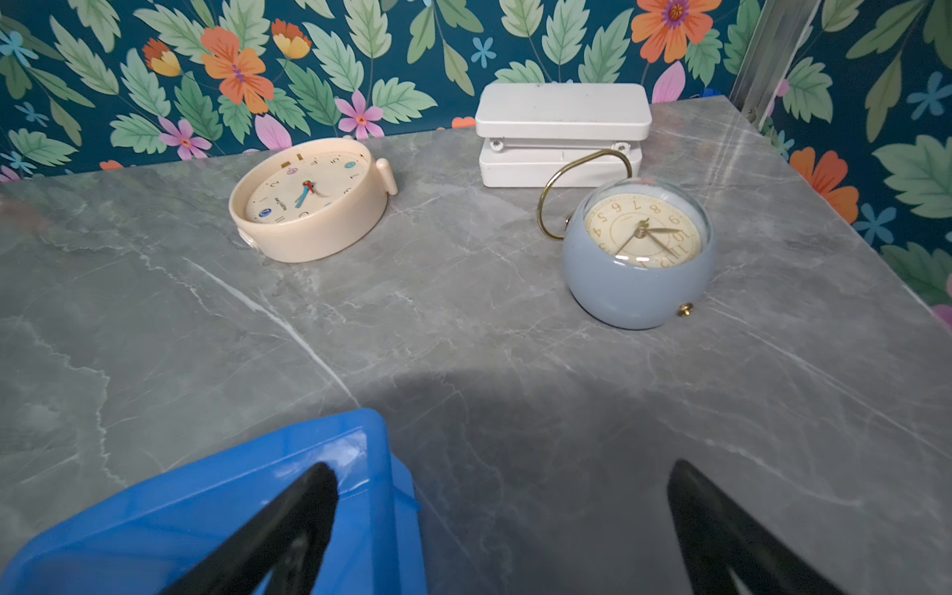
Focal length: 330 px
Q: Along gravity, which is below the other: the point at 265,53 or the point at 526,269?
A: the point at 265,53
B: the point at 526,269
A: B: the point at 526,269
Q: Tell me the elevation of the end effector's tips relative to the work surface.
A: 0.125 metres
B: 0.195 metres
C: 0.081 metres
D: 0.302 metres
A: C: 0.081 metres
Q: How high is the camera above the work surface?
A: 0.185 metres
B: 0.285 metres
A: A: 0.185 metres
